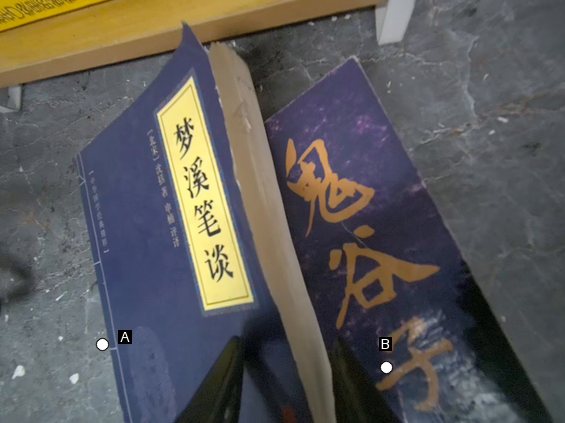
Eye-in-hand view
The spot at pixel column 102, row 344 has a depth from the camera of 6.4 inches.
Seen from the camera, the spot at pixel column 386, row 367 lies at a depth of 4.2 inches.
